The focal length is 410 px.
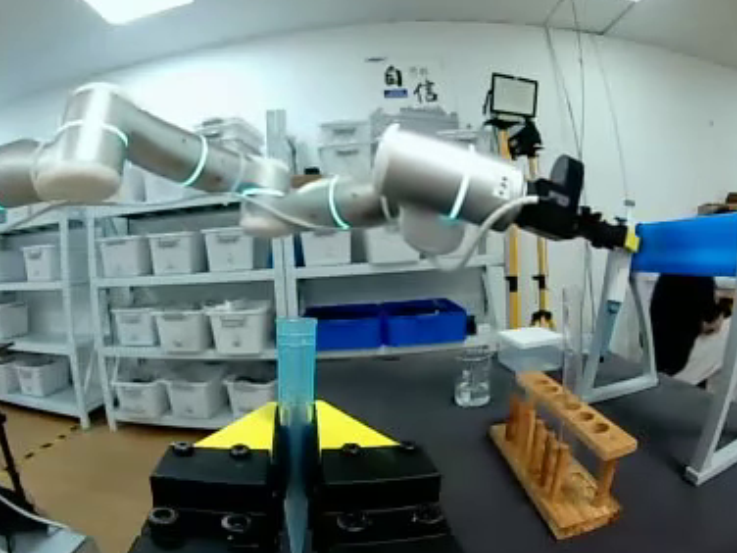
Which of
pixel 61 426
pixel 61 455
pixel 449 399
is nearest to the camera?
pixel 449 399

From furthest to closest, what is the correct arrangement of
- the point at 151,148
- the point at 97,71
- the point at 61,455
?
the point at 97,71 > the point at 61,455 > the point at 151,148

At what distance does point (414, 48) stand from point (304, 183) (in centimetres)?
139.3

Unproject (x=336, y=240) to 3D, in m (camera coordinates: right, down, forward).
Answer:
(-0.165, -0.187, 2.119)

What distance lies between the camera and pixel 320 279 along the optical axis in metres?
2.635

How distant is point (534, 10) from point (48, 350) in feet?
13.556

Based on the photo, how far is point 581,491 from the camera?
0.329 m

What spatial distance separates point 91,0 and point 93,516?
8.850 ft

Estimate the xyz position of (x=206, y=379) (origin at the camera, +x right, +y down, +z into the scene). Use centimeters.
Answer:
(-95.3, 63.2, 230.0)

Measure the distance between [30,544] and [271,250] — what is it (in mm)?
1876

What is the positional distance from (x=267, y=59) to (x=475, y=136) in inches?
61.50

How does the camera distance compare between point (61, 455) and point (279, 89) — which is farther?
point (279, 89)

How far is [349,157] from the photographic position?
2.150 metres

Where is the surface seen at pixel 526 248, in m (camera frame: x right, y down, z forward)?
(1.050, -0.175, 2.596)

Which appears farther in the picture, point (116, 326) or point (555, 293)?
point (555, 293)

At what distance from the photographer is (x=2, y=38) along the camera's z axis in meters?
1.601

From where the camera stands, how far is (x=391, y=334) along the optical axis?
2.047 m

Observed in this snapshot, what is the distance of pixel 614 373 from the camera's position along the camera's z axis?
26.34 inches

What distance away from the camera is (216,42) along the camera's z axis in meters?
2.533

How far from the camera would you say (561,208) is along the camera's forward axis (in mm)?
489

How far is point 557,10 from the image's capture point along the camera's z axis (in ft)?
7.672

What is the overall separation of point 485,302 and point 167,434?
2.147 m

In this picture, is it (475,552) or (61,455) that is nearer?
(475,552)
